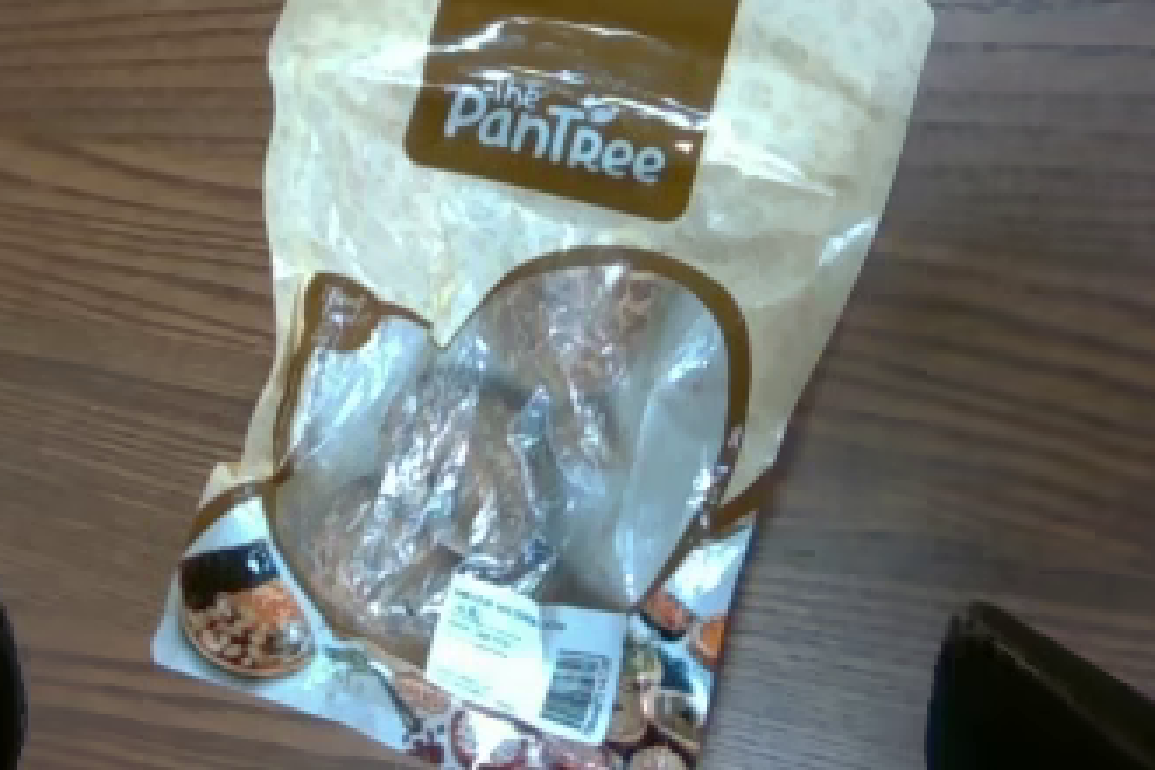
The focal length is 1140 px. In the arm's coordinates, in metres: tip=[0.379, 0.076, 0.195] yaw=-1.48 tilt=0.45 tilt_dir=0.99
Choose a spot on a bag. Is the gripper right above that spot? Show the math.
Bag: at (586, 141)
Going straight down, the gripper lands at: (757, 280)
Error right in the picture ≈ -0.041 m
Error up in the picture ≈ 0.033 m
Picture right, in the arm's axes = (cos(yaw), sin(yaw)) = (cos(-1.48), sin(-1.48)) = (0.091, -0.996)
Picture up, in the arm's axes = (-sin(yaw), cos(yaw)) = (0.996, 0.091)
Move = error right × picture right + error up × picture up = -0.041 × (0.091, -0.996) + 0.033 × (0.996, 0.091) = (0.029, 0.044) m
Goal = tip + move = (0.379, 0.076) + (0.029, 0.044) = (0.408, 0.120) m
Length of the move = √(0.029² + 0.044²) = 0.053 m
Lined up (within 0.02 m)? 0.053 ≥ 0.02, so no
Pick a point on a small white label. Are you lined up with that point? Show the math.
Small white label: at (523, 659)
Going straight down, the gripper lands at: (757, 280)
Error right in the picture ≈ -0.053 m
Error up in the picture ≈ -0.101 m
Picture right, in the arm's axes = (cos(yaw), sin(yaw)) = (cos(-1.48), sin(-1.48)) = (0.091, -0.996)
Picture up, in the arm's axes = (-sin(yaw), cos(yaw)) = (0.996, 0.091)
Move = error right × picture right + error up × picture up = -0.053 × (0.091, -0.996) + (-0.101) × (0.996, 0.091) = (-0.105, 0.044) m
Goal = tip + move = (0.379, 0.076) + (-0.105, 0.044) = (0.274, 0.120) m
Length of the move = √((-0.105)² + 0.044²) = 0.114 m
Lined up (within 0.02 m)? 0.114 ≥ 0.02, so no
